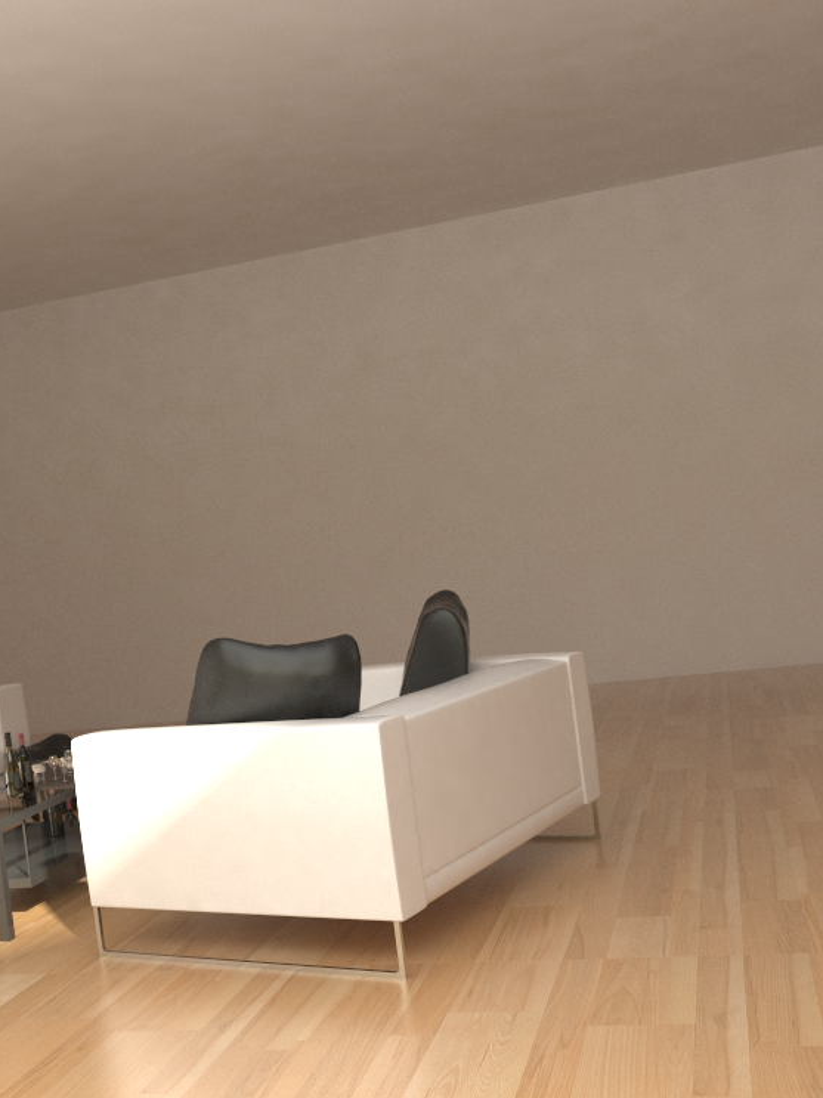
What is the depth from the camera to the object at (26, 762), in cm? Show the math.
Edges: (23, 733), (27, 795)
Physical size parallel to the image plane ~ 25.9 cm
Size in pixels = sqrt((27 - 23)**2 + (795 - 733)**2) = 62 px
Focal length ~ 1310 px
Depth = focal length * physical size / size in pixels = 1310 * 25.9 / 62 = 547.2 cm
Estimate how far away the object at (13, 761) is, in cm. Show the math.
Edges: (11, 732), (14, 798)
Physical size parallel to the image plane ~ 26.8 cm
Size in pixels = sqrt((14 - 11)**2 + (798 - 732)**2) = 66 px
Depth = focal length * physical size / size in pixels = 1310 * 26.8 / 66 = 531.9 cm
